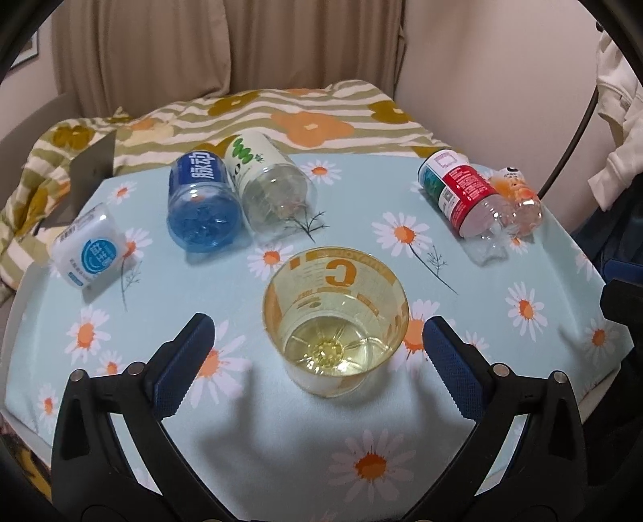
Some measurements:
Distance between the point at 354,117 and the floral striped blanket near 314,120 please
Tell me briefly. Straight line: 164 millimetres.
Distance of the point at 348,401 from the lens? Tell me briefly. Close to 134 millimetres.
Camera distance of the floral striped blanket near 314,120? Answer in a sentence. That's 837 millimetres.
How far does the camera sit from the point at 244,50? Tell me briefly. Somewhere near 1011 millimetres.
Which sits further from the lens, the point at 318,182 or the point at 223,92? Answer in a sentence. The point at 223,92 is more distant.
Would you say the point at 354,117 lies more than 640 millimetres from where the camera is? yes
